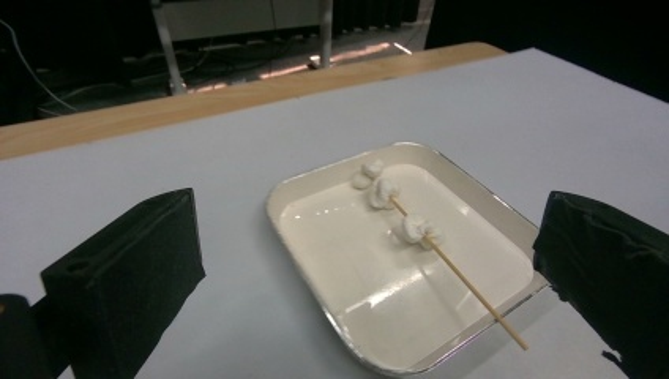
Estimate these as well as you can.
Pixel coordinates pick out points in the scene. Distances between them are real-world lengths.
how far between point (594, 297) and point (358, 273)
Approximately 6.0in.
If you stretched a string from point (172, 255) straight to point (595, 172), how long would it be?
Approximately 13.9in.
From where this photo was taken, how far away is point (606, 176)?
Approximately 11.8in.
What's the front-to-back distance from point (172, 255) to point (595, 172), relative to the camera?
Approximately 8.9in.
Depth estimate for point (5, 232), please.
Approximately 8.8in.
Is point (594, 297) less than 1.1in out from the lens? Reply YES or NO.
NO.
